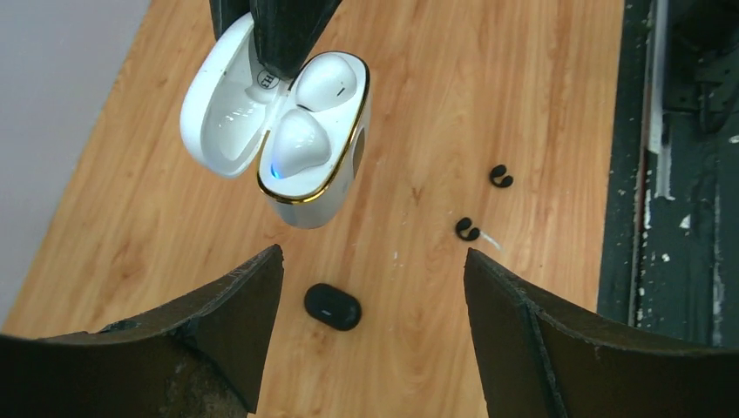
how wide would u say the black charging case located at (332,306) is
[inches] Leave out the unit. 1.6
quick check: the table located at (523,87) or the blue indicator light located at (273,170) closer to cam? blue indicator light
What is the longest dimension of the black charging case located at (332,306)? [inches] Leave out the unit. 2.6
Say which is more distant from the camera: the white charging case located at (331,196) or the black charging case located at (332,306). black charging case
